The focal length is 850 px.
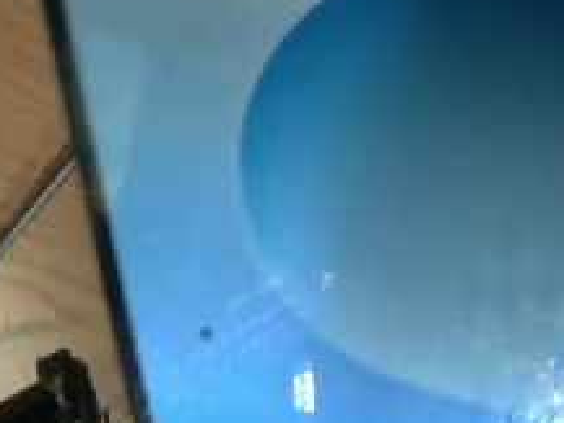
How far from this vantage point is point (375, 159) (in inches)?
3.12

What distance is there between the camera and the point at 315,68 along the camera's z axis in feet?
0.252

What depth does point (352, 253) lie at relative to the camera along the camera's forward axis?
0.278ft

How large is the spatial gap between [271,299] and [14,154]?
0.756 feet

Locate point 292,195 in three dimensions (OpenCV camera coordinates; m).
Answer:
(0.001, -0.002, 0.084)

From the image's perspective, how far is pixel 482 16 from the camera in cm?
7.0

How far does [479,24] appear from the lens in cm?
7.0

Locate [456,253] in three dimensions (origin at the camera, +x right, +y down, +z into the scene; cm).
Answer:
(1.7, 0.4, 8.1)

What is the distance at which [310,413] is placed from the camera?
3.77 inches

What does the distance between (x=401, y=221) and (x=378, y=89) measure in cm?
1.3

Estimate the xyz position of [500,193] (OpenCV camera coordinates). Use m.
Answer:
(0.020, -0.002, 0.077)

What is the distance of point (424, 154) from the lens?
0.254 feet

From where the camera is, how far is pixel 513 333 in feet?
0.274

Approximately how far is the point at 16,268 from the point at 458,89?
29.6 cm

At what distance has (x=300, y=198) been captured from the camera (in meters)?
0.084
